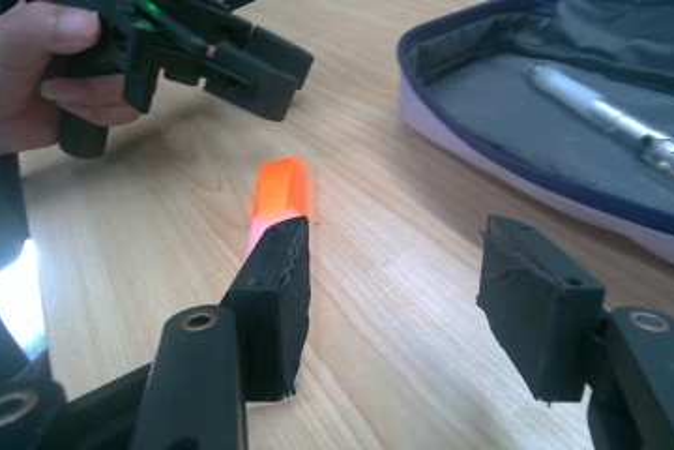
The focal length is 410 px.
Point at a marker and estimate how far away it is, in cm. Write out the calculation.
Location: (278, 197)
Opposite edges: (253, 203), (309, 209)
Span in the image = sqrt((309 - 253)^2 + (209 - 203)^2) = 56 px
Physical span ≈ 2.6 cm
Depth = focal length * physical span / span in the image = 410 * 2.6 / 56 = 19.0 cm
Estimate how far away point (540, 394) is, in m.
0.077
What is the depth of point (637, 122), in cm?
17.5
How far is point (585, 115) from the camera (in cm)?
19.4
